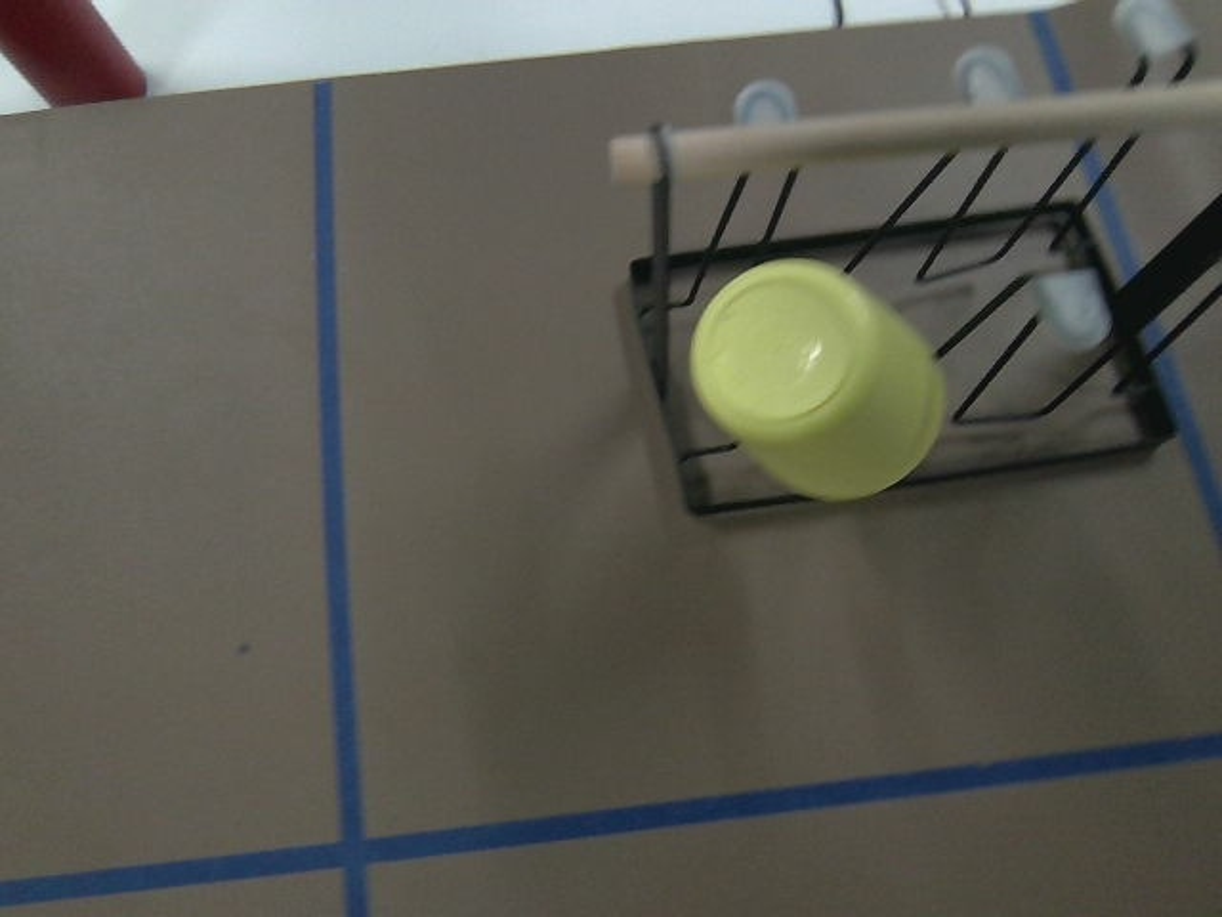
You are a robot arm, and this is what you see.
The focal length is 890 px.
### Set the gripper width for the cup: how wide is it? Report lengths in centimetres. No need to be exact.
6 centimetres

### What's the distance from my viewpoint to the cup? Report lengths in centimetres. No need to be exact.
26 centimetres

